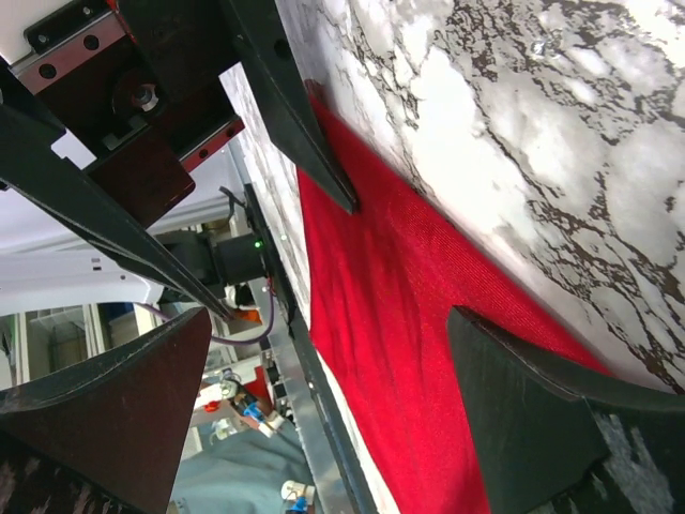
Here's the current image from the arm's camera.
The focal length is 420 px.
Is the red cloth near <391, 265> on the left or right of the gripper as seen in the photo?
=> right
